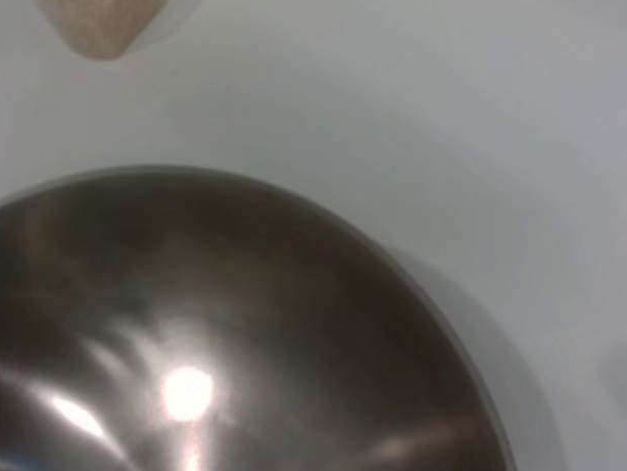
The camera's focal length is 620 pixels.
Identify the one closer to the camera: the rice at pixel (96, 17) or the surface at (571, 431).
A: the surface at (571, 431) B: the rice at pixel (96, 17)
A
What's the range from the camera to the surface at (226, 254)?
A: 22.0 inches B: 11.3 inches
B
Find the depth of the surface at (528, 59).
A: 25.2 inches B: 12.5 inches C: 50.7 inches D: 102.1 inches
B
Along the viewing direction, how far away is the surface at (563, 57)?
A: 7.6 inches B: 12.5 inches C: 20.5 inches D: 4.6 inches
B
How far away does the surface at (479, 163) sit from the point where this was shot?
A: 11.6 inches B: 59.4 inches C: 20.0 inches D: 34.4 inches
A
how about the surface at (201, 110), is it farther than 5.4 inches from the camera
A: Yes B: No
A
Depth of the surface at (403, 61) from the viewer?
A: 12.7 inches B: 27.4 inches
A
